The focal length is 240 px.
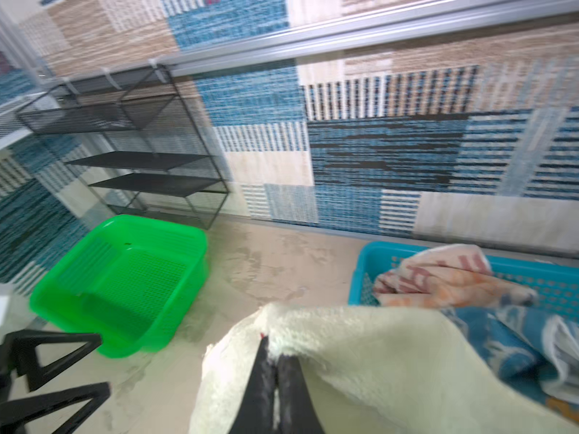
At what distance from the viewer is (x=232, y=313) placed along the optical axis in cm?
49.8

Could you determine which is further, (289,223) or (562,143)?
(289,223)

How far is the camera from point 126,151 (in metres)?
0.64

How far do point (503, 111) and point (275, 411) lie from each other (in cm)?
45.8

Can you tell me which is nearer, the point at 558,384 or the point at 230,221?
the point at 558,384

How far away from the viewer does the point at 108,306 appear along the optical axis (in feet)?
1.83

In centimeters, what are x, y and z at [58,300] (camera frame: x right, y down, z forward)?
(-53.2, 17.9, 53.3)

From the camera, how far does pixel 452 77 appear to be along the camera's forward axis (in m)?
0.35

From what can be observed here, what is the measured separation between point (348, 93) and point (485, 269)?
0.31 metres

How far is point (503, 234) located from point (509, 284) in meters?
0.20

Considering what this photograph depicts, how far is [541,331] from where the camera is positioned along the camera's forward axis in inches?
9.97

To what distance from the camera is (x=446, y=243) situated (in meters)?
0.54

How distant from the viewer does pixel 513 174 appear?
0.41 meters

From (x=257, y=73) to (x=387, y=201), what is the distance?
344mm

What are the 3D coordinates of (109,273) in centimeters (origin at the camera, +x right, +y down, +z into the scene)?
(-48.4, 14.2, 62.9)

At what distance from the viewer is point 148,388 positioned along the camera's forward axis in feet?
1.41

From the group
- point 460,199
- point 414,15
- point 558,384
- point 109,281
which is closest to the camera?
point 558,384
